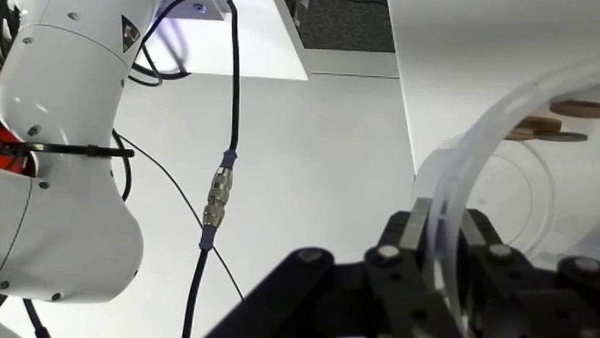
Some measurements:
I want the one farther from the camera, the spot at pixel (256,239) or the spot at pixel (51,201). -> spot at pixel (256,239)
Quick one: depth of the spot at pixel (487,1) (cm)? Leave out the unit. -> 34.5
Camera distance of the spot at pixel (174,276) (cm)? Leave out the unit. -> 198.5
